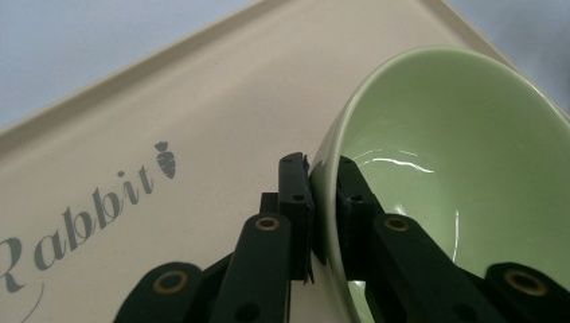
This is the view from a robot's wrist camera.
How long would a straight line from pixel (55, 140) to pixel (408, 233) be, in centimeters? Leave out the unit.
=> 15.5
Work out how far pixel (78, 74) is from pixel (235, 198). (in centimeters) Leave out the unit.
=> 10.6
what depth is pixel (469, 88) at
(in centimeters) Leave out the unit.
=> 10.0
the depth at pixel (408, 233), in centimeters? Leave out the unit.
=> 6.6
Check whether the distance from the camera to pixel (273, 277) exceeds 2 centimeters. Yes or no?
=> Yes
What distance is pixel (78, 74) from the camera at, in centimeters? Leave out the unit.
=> 15.3
